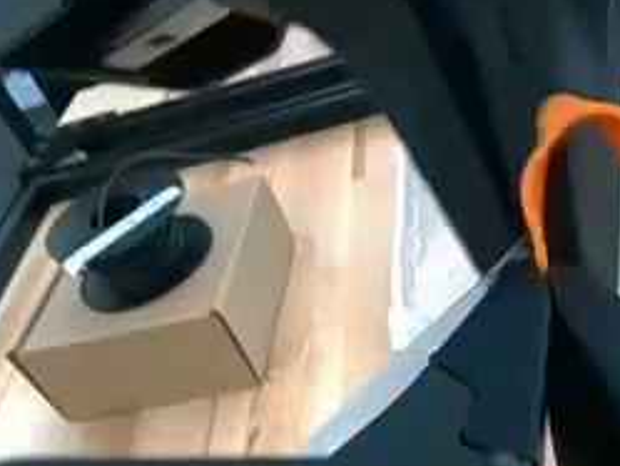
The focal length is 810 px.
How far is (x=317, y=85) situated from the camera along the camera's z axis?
586 millimetres

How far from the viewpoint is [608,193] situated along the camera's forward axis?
4.52 inches

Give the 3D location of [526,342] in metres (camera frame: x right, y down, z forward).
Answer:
(0.021, 0.011, 0.077)

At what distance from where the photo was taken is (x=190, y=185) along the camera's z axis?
22.58 inches

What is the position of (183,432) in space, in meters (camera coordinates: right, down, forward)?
(-0.055, 0.091, 0.398)

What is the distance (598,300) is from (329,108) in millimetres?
482

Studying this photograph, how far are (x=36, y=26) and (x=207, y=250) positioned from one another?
26.3 cm

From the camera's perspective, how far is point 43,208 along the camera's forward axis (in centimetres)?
61.8

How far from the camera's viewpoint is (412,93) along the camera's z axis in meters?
0.115

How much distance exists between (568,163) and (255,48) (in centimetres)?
10.4

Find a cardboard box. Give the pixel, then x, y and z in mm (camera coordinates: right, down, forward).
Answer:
[160, 360], at (-66, 57, 396)

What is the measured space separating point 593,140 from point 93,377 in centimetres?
33.8

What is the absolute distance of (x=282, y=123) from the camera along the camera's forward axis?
572 millimetres

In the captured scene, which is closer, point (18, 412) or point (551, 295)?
point (551, 295)

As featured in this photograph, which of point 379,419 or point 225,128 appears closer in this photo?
point 379,419

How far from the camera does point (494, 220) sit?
0.364 feet

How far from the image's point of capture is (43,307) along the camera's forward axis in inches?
16.99

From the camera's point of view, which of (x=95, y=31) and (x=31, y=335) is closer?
(x=95, y=31)
